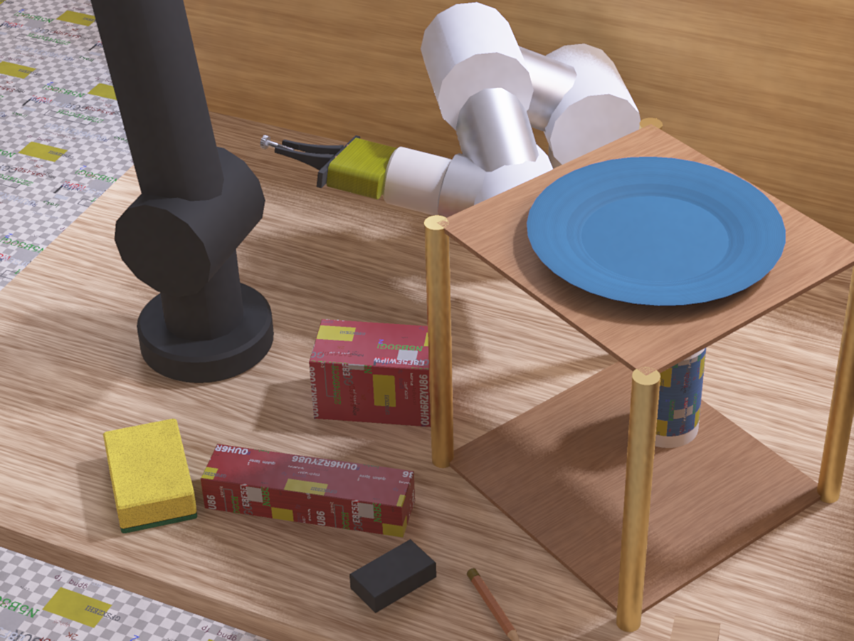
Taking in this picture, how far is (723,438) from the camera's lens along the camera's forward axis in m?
1.649

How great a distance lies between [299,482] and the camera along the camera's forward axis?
61.63 inches

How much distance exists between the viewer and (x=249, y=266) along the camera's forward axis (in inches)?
74.80

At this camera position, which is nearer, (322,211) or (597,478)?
(597,478)

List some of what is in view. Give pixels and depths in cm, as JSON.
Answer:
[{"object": "sponge", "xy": [149, 476], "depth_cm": 158.5}]

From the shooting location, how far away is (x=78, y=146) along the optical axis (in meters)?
3.811

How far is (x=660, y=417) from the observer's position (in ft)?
5.310

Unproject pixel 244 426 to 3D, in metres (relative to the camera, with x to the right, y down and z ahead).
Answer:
(-0.182, 0.105, 1.689)

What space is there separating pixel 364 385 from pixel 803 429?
433 mm

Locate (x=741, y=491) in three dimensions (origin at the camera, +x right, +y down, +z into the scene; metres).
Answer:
(0.296, 0.160, 1.592)

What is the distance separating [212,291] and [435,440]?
0.283 m

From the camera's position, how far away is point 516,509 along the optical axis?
5.183 ft

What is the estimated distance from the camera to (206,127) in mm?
1621

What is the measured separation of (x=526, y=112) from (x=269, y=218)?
0.389 meters

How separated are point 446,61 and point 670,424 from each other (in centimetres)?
42.5

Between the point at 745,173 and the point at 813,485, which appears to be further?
the point at 745,173

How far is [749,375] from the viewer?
5.675 ft

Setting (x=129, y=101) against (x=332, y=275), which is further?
(x=332, y=275)
